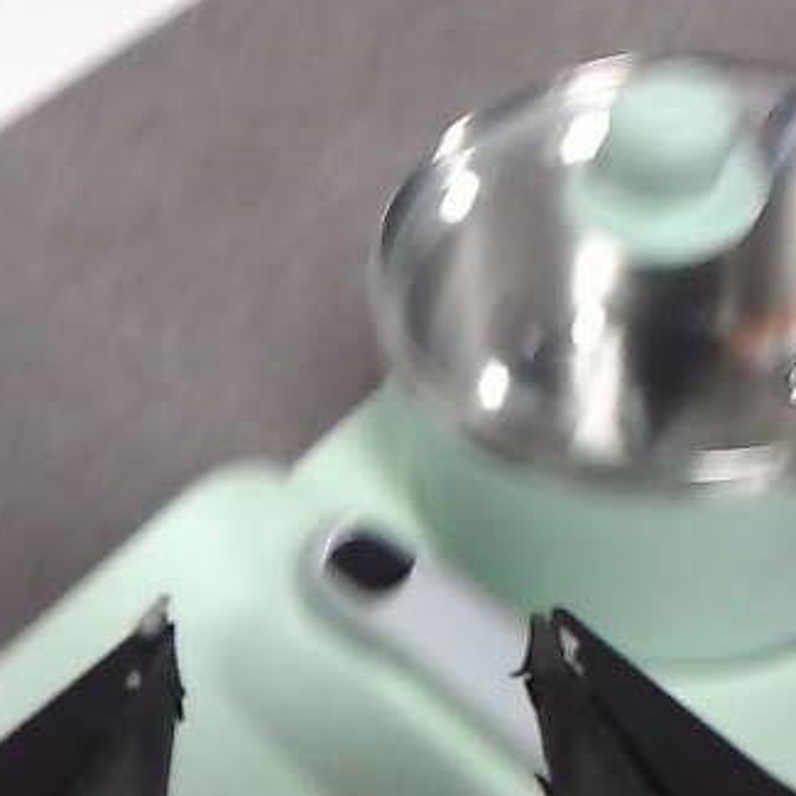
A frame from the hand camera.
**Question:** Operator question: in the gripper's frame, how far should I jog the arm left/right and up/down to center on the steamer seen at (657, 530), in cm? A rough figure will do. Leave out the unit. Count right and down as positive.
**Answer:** (7, 5)

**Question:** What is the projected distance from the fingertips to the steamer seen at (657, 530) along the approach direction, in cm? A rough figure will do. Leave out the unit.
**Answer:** 13

